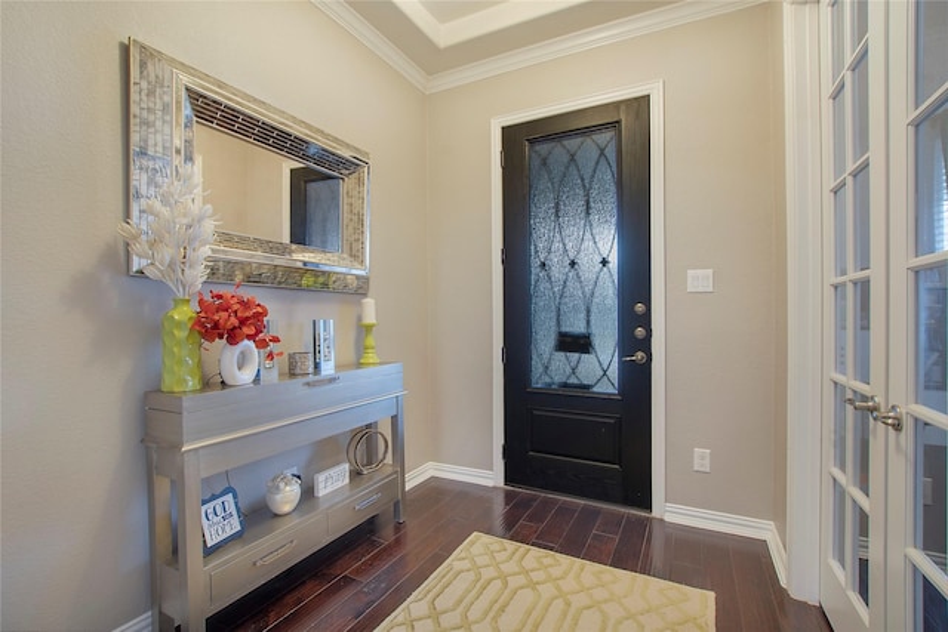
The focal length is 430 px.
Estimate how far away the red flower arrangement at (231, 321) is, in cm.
149.5
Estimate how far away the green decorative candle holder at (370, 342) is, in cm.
232.5
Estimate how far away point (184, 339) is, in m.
1.451
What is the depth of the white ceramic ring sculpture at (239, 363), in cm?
157.5
